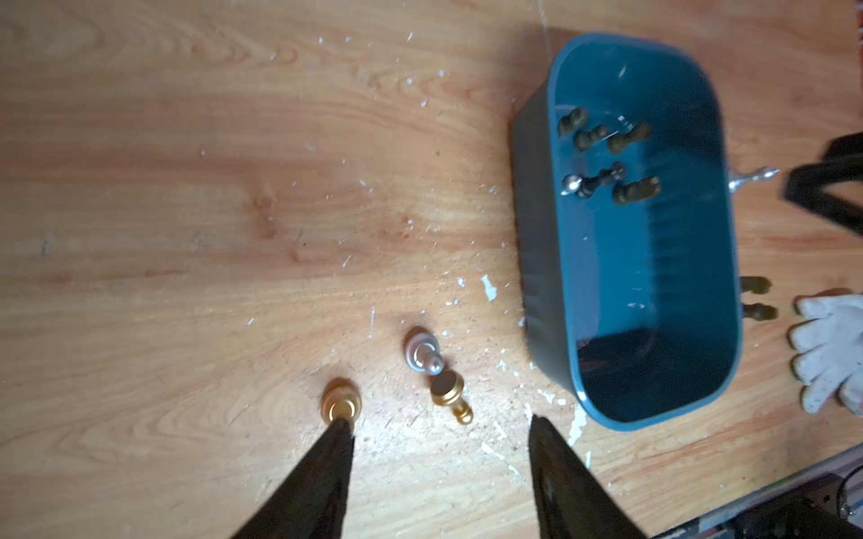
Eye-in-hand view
Check whether the end effector's approach axis comes within 4.6 centimetres of the small gold pawn near (447, 384). True or false?
False.

Forward distance along the gripper's pointing direction, fingertips to the small gold pawn near (447, 384)? [centimetres]
Approximately 8.5 centimetres.

